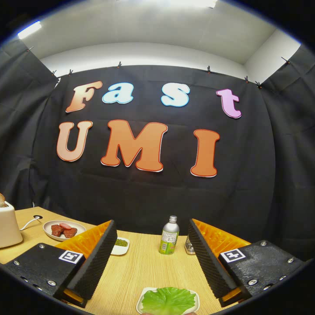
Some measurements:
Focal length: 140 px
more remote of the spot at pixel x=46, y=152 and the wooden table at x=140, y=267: spot at pixel x=46, y=152
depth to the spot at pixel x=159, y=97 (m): 0.911
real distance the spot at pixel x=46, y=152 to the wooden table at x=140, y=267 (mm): 1131
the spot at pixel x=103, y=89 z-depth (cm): 96.5
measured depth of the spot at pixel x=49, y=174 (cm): 89.7
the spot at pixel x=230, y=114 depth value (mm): 878
